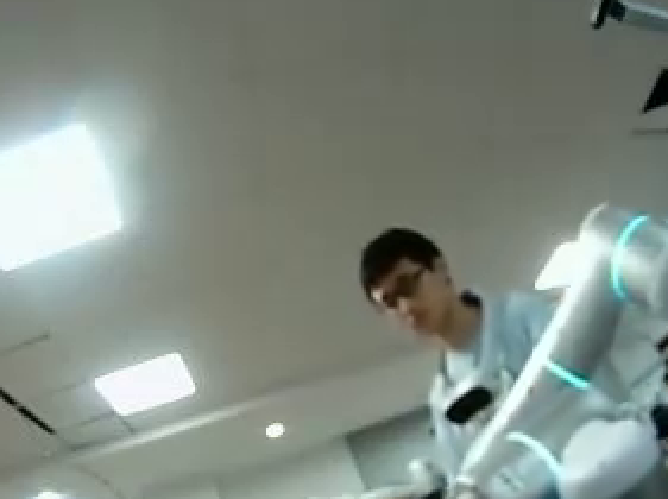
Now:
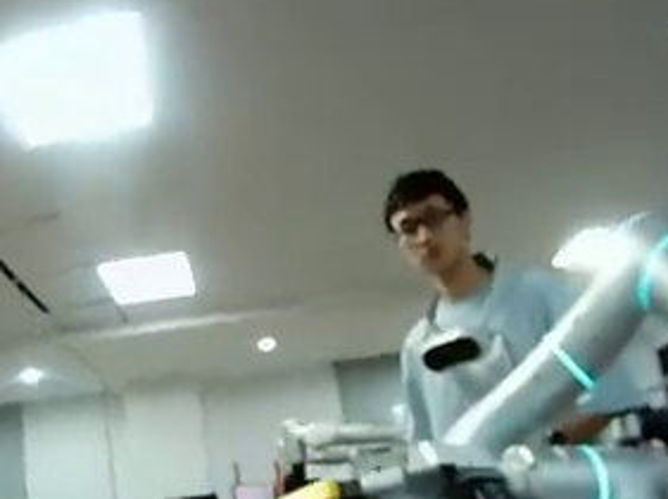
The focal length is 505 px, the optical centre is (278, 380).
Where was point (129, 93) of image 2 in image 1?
[94, 202]
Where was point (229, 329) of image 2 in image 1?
[234, 421]
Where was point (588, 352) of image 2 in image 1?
[576, 356]
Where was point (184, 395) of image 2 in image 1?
[202, 495]
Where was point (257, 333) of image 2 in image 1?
[264, 421]
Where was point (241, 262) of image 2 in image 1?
[234, 353]
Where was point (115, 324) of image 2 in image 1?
[122, 435]
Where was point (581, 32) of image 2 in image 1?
[509, 51]
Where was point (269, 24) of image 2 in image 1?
[215, 113]
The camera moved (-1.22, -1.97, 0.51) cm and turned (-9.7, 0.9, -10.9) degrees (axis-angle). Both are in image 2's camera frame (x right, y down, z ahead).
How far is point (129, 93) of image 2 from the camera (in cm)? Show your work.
Match in image 1: (94, 202)
Lens distortion: too large to triangulate
Depth ~ 170.0 cm
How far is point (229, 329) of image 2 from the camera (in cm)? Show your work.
Match in image 1: (234, 421)
Lens distortion: small
Without the rotation = (234, 421) rotated by (9.7, -0.9, 10.9) degrees = (227, 326)
Disparity in y = 326 - 329 = -3 px, too small to triangulate
Depth ~ 431.3 cm
